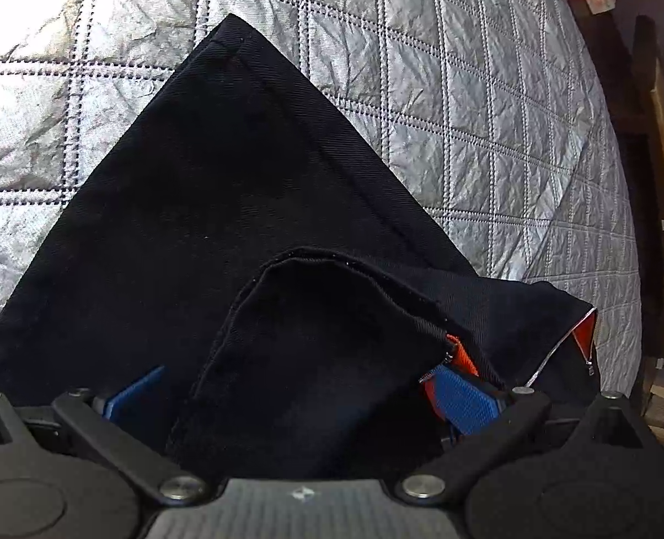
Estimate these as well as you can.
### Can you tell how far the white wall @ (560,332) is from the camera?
No white wall in view.

